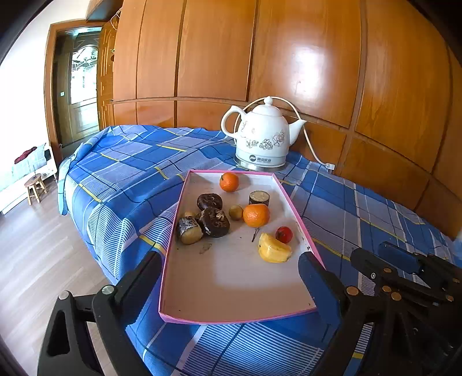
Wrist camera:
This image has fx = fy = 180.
Is the orange near column 255, row 214 nearer to the camera than the yellow fruit near column 271, row 250, or the other way round?
The yellow fruit

Is the white kettle nearer to the camera than the tray, or the other way round?
The tray

how wide would u say the yellow fruit near column 271, row 250 is
[inches]
1.2 inches

